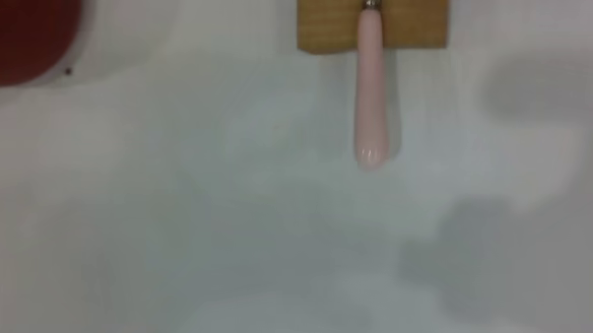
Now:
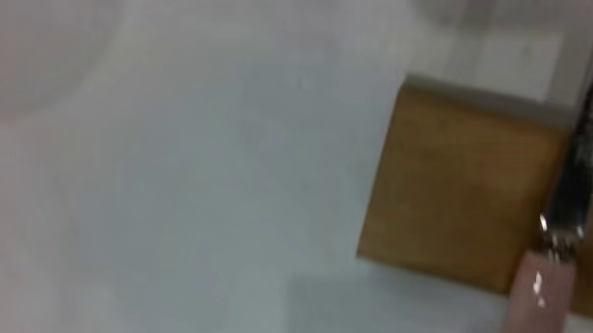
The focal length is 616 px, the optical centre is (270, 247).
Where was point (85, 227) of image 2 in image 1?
[175, 123]
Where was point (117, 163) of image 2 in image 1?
[187, 81]
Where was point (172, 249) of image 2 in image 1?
[222, 122]
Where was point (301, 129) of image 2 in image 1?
[277, 33]
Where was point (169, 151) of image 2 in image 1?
[213, 66]
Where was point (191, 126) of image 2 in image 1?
[222, 48]
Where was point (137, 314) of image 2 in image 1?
[210, 167]
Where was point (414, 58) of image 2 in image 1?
out of view
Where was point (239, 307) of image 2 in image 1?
[264, 146]
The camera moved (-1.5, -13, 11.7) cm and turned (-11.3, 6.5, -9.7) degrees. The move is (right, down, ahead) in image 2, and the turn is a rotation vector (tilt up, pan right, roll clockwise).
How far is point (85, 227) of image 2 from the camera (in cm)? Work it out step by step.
Match in image 1: (175, 123)
Lens distortion: small
Corrected for the turn = (175, 123) rotated by (11.3, -6.5, 9.7) degrees = (129, -37)
Shift in y = -37 − 227 = -264 px
Pixels from centre = -37 − 247 = -284 px
Depth = (focal length × move down − pixels from centre × move ahead) / shift = (616 × (-13) − (-284) × 11.7) / (-264) = (-8008 − (-3322.8)) / (-264) = -4685.2 / (-264) = 17.7 cm
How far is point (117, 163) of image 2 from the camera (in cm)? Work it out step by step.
Match in image 1: (187, 81)
Lens distortion: small
Corrected for the turn = (187, 81) rotated by (11.3, -6.5, 9.7) degrees = (148, -83)
Shift in y = -83 − 163 = -246 px
Pixels from centre = -83 − 247 = -330 px
Depth = (focal length × move down − pixels from centre × move ahead) / shift = (616 × (-13) − (-330) × 11.7) / (-246) = (-8008 − (-3861)) / (-246) = -4147 / (-246) = 16.9 cm
